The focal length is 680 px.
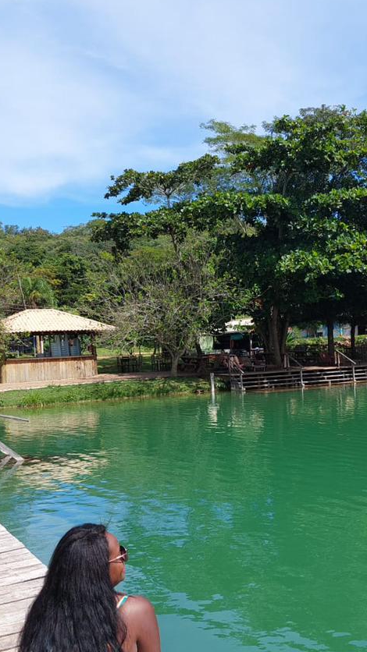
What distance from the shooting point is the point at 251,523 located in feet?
31.8

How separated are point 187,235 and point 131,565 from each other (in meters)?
26.3

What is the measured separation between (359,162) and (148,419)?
1839 cm

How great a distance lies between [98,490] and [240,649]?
6548 millimetres

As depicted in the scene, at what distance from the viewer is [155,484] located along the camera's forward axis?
12.6 meters

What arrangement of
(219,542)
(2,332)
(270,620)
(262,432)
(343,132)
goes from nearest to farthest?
(270,620) → (219,542) → (262,432) → (2,332) → (343,132)

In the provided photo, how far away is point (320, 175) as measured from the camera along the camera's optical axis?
31264mm

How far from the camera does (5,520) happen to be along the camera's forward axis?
10.6 metres

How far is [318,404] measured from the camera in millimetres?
23648

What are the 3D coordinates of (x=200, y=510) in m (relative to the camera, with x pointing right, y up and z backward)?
(0.27, -2.91, -10.61)

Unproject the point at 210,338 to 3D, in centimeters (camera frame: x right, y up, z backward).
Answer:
(168, -75, -4202)

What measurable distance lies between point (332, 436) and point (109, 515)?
26.0 ft

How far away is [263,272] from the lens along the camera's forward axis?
28.4 m

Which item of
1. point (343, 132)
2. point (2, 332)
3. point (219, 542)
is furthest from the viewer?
point (343, 132)

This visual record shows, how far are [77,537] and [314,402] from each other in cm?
2233

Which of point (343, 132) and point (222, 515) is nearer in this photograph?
point (222, 515)

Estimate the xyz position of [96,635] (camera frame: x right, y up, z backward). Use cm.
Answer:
(-35, -125, -272)

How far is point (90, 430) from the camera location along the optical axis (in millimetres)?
19330

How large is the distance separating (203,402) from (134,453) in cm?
1010

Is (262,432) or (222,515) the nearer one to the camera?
(222,515)

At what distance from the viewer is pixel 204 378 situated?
1191 inches

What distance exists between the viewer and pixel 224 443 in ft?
54.7
